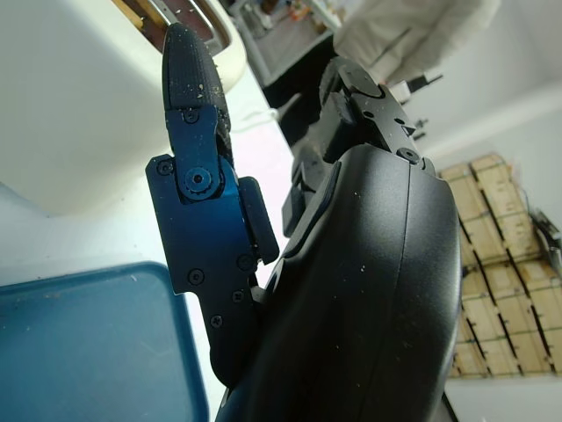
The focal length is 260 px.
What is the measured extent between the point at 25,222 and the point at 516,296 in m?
3.69

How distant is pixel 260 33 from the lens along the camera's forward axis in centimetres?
302.1

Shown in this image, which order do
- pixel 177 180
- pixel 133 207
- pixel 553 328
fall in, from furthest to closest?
pixel 553 328 → pixel 133 207 → pixel 177 180

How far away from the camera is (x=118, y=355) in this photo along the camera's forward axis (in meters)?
0.19

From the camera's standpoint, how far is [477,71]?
9.794ft

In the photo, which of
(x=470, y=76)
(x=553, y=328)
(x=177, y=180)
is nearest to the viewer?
(x=177, y=180)

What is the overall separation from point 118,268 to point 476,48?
4.14 m

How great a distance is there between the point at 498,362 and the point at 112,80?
12.810ft

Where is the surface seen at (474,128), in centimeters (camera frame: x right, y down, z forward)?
(232.6, -88.7, 299.5)

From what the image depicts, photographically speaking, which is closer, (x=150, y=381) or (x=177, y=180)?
(x=177, y=180)

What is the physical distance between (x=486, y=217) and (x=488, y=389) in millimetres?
1834

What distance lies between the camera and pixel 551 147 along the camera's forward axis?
2.62 meters

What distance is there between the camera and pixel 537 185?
2642 mm

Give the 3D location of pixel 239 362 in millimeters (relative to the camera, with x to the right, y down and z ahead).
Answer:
(-8, 39, 66)

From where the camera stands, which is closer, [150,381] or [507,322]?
[150,381]

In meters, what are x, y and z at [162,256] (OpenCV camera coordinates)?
(-0.107, 0.049, 0.258)

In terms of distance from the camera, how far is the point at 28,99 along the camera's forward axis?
134 mm

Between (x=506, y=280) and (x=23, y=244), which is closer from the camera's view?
(x=23, y=244)

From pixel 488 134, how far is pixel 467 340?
2271 mm

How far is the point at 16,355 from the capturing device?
0.496ft

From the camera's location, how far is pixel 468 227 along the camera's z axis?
2837 mm

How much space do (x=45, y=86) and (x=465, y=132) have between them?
383.6cm

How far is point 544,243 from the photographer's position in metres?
2.54
